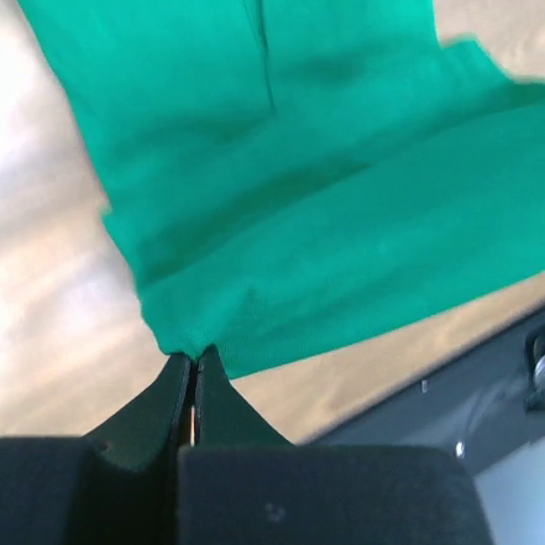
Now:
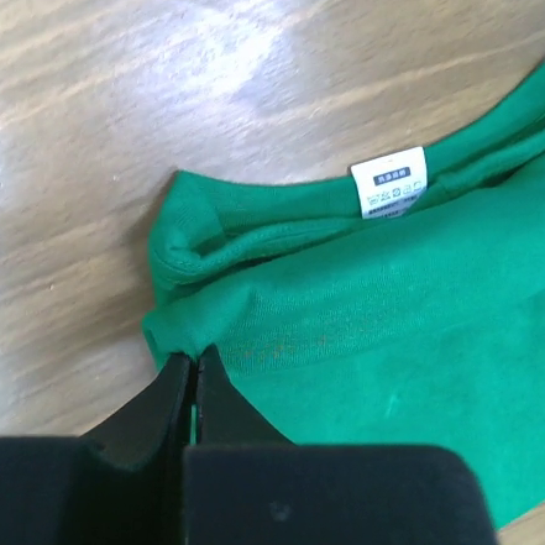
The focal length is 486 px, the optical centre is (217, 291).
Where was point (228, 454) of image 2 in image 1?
on the gripper
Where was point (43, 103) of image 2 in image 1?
out of view
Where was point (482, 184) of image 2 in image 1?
out of view
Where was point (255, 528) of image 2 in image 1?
on the gripper
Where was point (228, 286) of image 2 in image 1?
moved
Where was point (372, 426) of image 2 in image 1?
out of view
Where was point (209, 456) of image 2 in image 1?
on the gripper
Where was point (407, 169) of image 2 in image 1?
out of view
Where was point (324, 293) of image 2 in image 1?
moved
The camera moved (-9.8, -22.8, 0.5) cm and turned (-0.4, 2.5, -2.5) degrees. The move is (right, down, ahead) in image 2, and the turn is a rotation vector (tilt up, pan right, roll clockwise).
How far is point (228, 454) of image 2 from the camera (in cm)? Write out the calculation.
Same point in image 1: it moves with the camera, so can't triangulate
Depth ≈ 3.2 cm
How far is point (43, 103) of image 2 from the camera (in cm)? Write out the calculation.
Same point in image 1: out of view, so can't triangulate
Depth ≈ 13.7 cm
